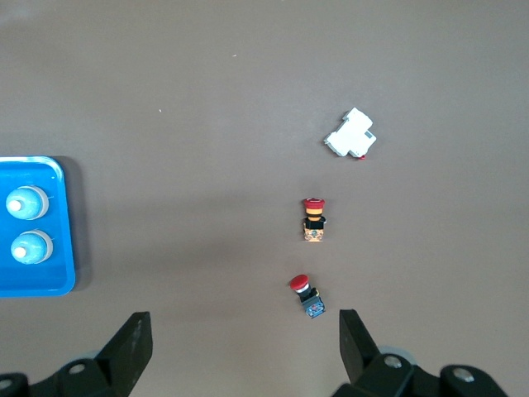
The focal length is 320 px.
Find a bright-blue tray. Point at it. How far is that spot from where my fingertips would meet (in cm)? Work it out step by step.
Where the fingertips would meet: at (245, 316), depth: about 16.4 cm
Bright-blue tray: at (50, 277), depth: about 62.3 cm
Ahead = object depth - fingertip depth = 62.3 - 16.4 = 45.9 cm
Right of the fingertips: about -41.3 cm
Down from the fingertips: about 9.3 cm
Total distance = sqrt(ahead^2 + right^2 + down^2) = sqrt(45.9^2 + (-41.3)^2 + 9.3^2) = 62.4 cm
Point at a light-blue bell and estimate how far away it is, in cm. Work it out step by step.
Pixel: (26, 203)
Opposite edges: (27, 186), (27, 219)
Size in pixels = 219 - 186 = 33 px
Physical size: about 6.0 cm
Distance = focal length * physical size / size in pixels = 320 * 6.0 / 33 = 58.2 cm
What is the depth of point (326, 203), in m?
0.608
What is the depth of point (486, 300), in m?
0.634
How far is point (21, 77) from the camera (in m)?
0.575
